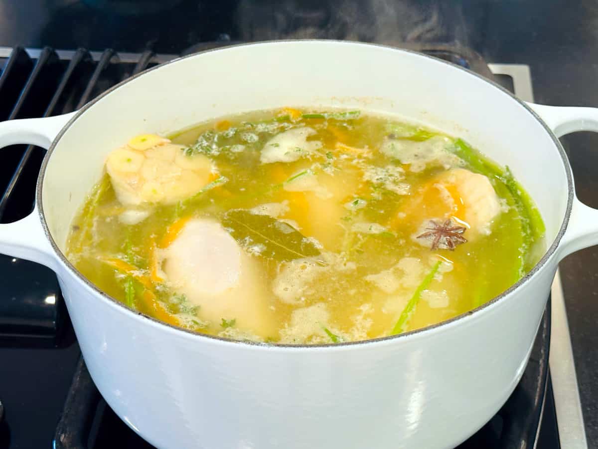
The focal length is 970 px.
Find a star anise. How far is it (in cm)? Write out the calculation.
Location: (444, 234)
Edges: (418, 235), (464, 237)
Span in pixels = √((464 − 418)² + (237 − 235)²) = 46 px
Real span ≈ 2.7 cm
Distance = focal length × real span ÷ span in pixels = 970 × 2.7 ÷ 46 = 56.9 cm
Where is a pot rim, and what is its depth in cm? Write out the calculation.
Location: (328, 344)
Edges: (39, 210), (571, 202)
Span in pixels = √((571 − 39)² + (210 − 202)²) = 532 px
Real span ≈ 23.8 cm
Distance = focal length × real span ÷ span in pixels = 970 × 23.8 ÷ 532 = 43.4 cm
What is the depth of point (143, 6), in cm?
79.7
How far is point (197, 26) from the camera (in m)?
0.82
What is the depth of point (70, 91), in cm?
69.8
